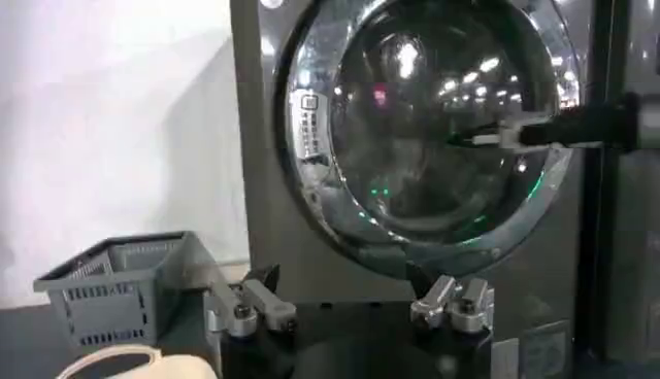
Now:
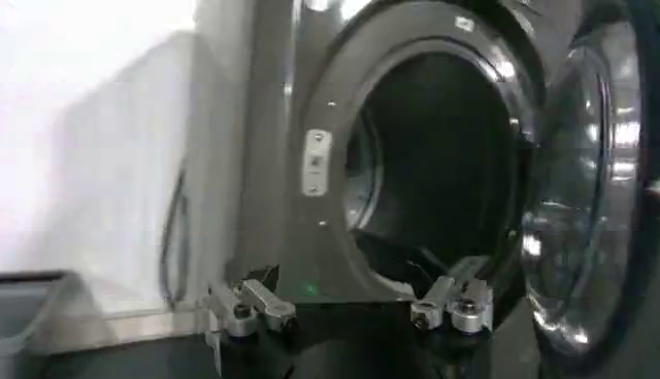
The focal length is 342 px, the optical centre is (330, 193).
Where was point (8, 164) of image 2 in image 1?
[142, 161]
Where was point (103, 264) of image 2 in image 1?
[209, 226]
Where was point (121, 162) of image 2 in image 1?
[208, 149]
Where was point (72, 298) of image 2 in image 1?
[193, 250]
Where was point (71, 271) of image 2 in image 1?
[189, 232]
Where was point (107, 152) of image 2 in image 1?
[199, 144]
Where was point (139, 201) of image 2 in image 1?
[226, 177]
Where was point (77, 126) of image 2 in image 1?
[176, 127]
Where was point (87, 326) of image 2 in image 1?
[206, 271]
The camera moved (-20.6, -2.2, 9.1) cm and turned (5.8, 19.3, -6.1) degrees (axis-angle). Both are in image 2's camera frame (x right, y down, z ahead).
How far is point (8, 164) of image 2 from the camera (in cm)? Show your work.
Match in image 1: (142, 161)
Lens distortion: small
Corrected for the turn = (142, 161) rotated by (-5.8, -19.3, 6.1) degrees = (-43, 159)
Disparity in x = -43 - 8 = -51 px
Pixels from centre = -43 - 330 = -373 px
Depth = (focal length * move right - pixels from centre * move ahead) / disparity = (342 * (-20.6) - (-373) * 9.1) / (-51) = (-7045.2 - (-3394.3)) / (-51) = -3650.9 / (-51) = 71.6 cm
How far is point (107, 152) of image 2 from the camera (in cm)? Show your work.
Match in image 1: (199, 144)
Lens distortion: small
Corrected for the turn = (199, 144) rotated by (-5.8, -19.3, 6.1) degrees = (50, 149)
Disparity in x = 50 - 107 = -57 px
Pixels from centre = 50 - 330 = -280 px
Depth = (focal length * move right - pixels from centre * move ahead) / disparity = (342 * (-20.6) - (-280) * 9.1) / (-57) = (-7045.2 - (-2548)) / (-57) = -4497.2 / (-57) = 78.9 cm
